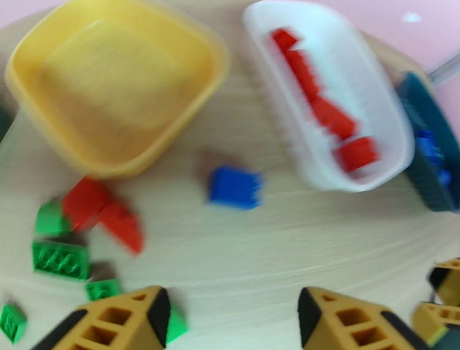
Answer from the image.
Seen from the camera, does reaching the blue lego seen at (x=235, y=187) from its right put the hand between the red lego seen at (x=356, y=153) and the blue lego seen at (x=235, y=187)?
yes

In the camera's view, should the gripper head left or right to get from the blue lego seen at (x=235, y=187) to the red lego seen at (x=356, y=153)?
right

